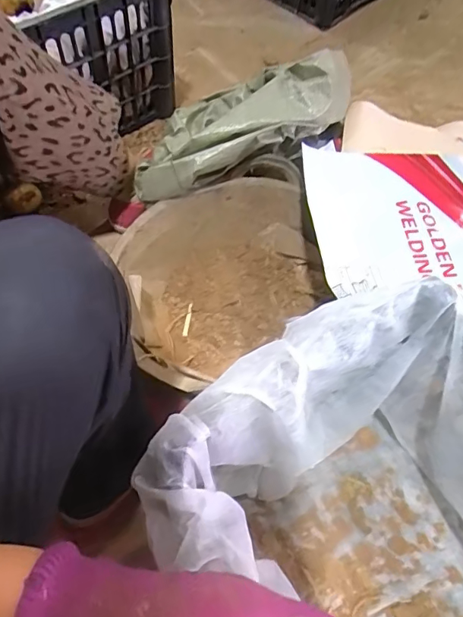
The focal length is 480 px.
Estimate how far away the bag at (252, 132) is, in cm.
71.0
